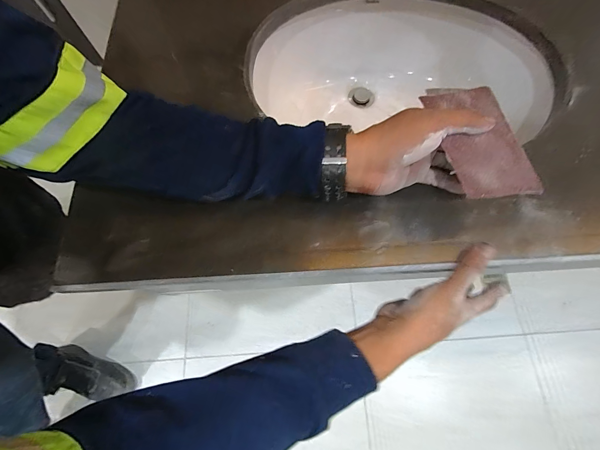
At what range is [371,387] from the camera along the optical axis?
0.266 m

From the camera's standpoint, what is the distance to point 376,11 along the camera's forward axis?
1.669 feet

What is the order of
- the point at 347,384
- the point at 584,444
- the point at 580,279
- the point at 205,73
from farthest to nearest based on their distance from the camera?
the point at 580,279, the point at 584,444, the point at 205,73, the point at 347,384

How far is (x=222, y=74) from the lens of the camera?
0.385 meters

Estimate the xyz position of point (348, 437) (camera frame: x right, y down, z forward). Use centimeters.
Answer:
(15.8, 69.3, 93.0)

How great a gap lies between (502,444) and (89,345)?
1401 mm

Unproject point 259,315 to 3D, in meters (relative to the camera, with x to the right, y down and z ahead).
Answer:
(-0.145, 0.326, 1.029)

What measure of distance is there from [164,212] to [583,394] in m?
1.394

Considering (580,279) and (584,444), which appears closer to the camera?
(584,444)

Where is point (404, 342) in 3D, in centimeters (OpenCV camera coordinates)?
(10.0, 11.2, 27.3)

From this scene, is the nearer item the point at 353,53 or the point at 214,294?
the point at 353,53

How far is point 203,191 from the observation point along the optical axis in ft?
0.904

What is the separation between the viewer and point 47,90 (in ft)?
0.673

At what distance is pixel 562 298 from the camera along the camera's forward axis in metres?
1.059

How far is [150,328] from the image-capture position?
102.1cm

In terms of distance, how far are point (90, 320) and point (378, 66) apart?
1.241 m

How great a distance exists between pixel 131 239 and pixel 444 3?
0.582 metres

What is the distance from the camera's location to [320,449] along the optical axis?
91.8 centimetres

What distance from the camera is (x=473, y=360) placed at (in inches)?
39.15

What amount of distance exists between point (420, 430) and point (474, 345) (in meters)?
0.342

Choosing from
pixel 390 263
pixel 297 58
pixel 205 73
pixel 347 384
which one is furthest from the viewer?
pixel 297 58

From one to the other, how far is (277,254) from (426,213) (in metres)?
0.169

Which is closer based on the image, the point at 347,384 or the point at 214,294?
the point at 347,384
